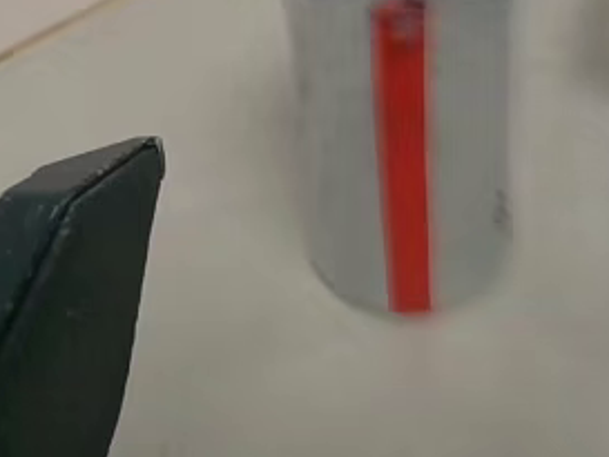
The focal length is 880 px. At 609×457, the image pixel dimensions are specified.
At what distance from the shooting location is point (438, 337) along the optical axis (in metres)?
0.206

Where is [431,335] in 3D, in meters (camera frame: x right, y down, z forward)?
(0.030, 0.024, 0.206)

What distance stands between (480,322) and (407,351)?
19 millimetres

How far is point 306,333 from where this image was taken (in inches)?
8.15

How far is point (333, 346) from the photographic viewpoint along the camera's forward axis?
0.205 meters

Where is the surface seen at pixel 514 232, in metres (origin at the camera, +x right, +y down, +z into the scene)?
(0.053, 0.001, 0.222)

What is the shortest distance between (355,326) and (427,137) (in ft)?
0.178

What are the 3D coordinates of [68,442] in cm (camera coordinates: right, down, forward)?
(-1.9, 1.7, 7.5)

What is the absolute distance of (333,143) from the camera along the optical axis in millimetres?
181

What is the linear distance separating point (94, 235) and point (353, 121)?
3.99 inches

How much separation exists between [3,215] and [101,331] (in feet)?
0.045

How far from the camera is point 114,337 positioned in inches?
3.38

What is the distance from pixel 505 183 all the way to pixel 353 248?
0.037 metres

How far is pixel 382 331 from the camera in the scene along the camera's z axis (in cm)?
20.7

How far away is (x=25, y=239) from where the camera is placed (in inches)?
2.86

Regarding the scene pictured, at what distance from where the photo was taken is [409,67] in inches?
6.48

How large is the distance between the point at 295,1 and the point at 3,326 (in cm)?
11.3

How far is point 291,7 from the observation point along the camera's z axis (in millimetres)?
168
